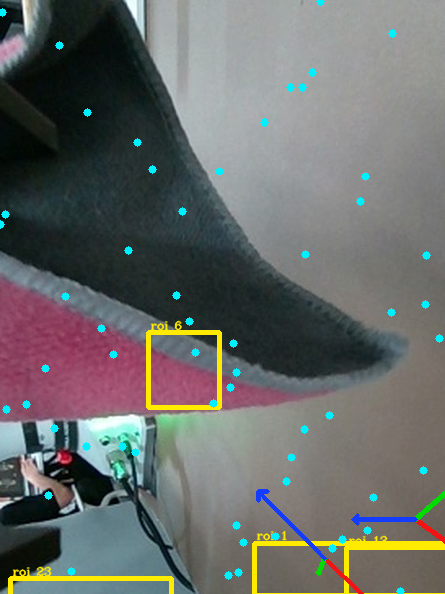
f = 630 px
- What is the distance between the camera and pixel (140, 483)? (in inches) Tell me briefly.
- 45.0 in from the camera.
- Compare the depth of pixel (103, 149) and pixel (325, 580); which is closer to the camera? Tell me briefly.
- The nearer one is pixel (103, 149).
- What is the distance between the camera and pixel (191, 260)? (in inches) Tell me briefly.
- Depth: 7.4 in.
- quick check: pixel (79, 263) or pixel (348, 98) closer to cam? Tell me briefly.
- Pixel (79, 263) is closest.
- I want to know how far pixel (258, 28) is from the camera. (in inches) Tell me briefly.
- Roughly 22.7 in from the viewpoint.
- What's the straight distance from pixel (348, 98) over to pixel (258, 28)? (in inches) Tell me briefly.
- Just about 6.1 in.
